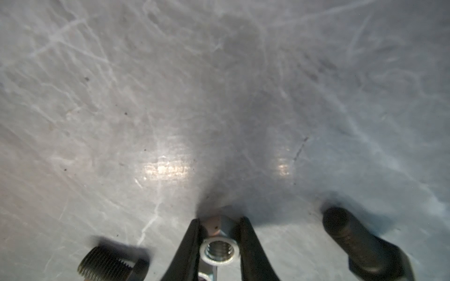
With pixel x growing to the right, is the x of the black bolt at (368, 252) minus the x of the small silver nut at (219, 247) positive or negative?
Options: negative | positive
positive

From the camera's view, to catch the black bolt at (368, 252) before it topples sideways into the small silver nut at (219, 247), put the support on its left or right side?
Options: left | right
left

